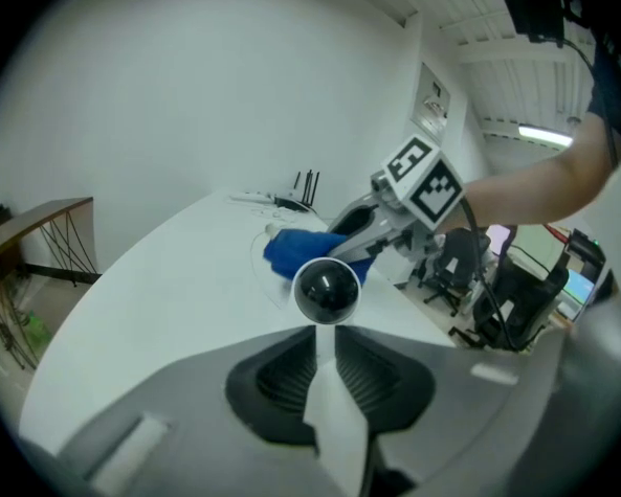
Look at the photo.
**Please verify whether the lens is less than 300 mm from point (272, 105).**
nope

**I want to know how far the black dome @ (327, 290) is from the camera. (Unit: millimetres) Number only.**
130

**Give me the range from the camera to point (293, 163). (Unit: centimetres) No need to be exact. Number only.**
90

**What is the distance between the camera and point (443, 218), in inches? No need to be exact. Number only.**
5

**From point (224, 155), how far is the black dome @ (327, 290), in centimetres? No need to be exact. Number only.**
97

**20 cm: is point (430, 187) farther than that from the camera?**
nope

